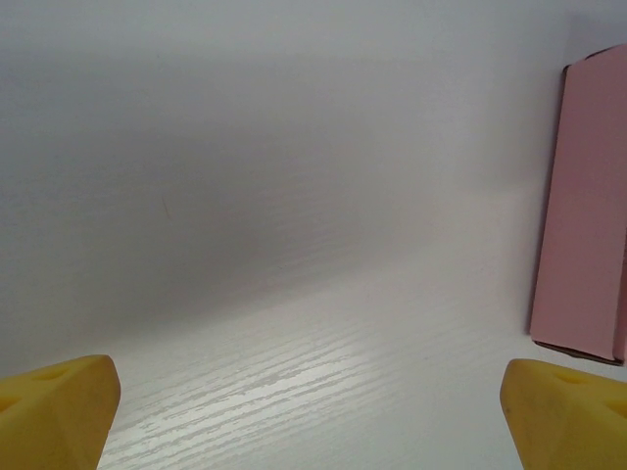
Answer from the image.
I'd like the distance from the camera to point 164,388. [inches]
approximately 4.7 inches
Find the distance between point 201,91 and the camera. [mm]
approximately 125 millimeters
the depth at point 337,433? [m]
approximately 0.149 meters
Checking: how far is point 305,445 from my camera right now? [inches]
approximately 5.6 inches
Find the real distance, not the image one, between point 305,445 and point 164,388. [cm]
approximately 5.8 centimeters
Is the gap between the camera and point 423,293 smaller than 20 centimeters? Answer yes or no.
yes
